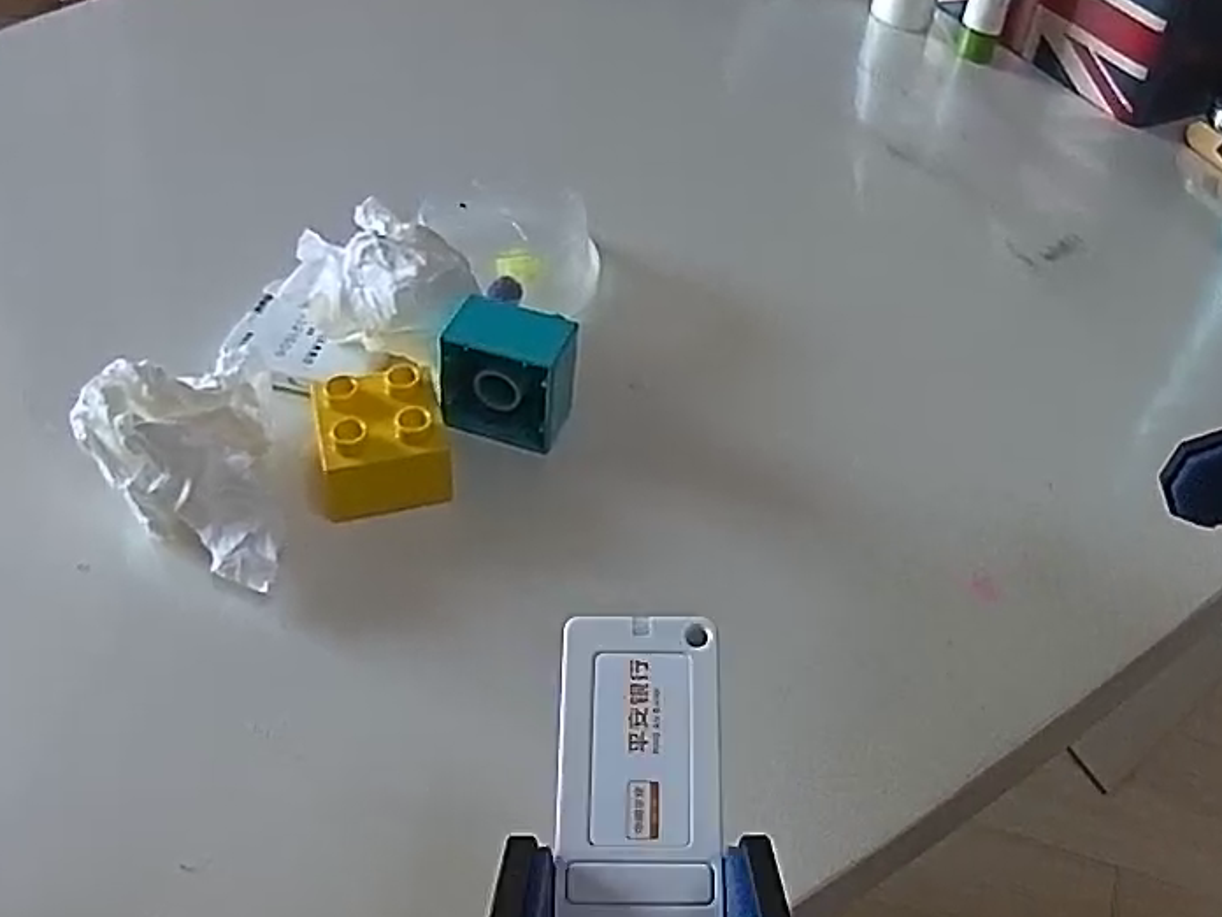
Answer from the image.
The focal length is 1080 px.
Does `assert z(the flat white card seen at [638, 786]) <= z(the teal block seen at [511, 373])` pass, with z the distance along the camera's optical axis? Return JSON.
=> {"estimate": "yes"}
If the lens is focused on the flat white card seen at [638, 786], should I tell the photographer to turn the focus farther or nearer to sharpen the yellow block seen at [380, 447]? Return JSON.
=> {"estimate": "farther"}
Sweeping the flat white card seen at [638, 786] farther from the yellow block seen at [380, 447]: fingers go on which side of the flat white card seen at [638, 786], left or right, in the camera view? Return JSON.
=> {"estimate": "left"}
Facing the same way as the lens, would the yellow block seen at [380, 447] be off to your left or right? Return JSON.
=> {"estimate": "left"}
Does a band rising from the image's bottom edge touch the teal block seen at [511, 373] before it touches the flat white card seen at [638, 786]? Return JSON.
=> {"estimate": "no"}
